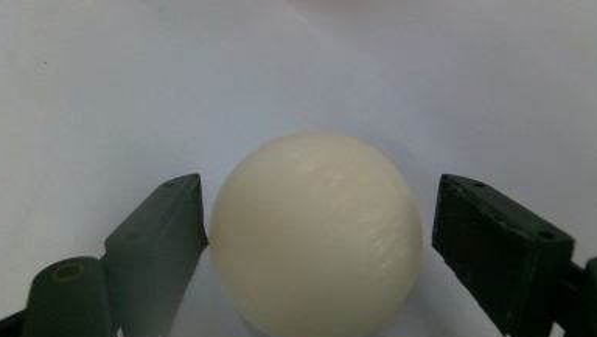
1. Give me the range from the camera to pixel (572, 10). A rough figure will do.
6 inches
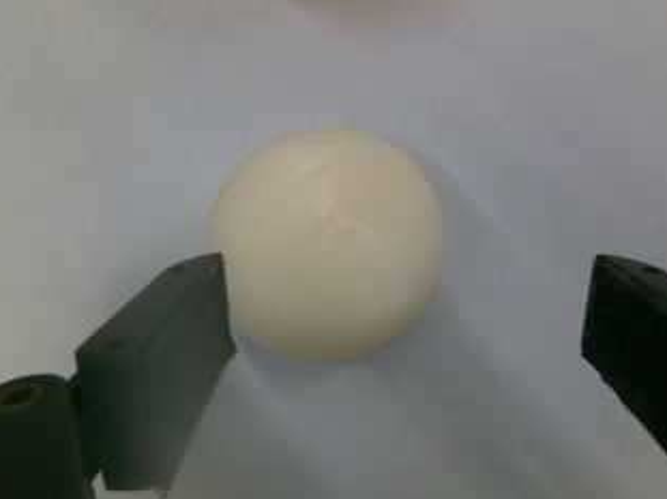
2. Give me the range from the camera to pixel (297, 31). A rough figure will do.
8 inches
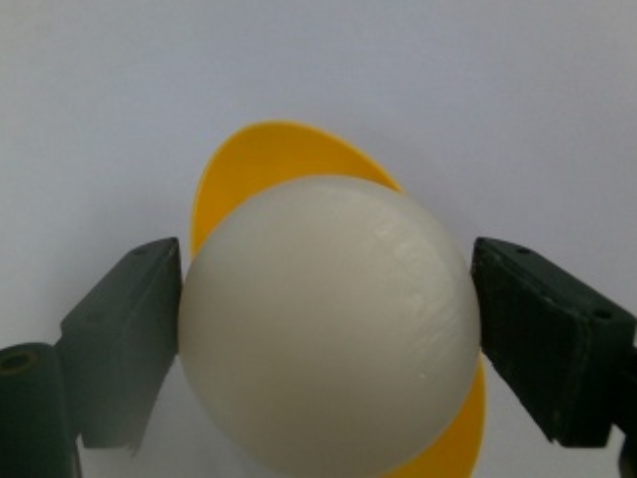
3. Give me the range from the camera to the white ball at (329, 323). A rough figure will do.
3 inches
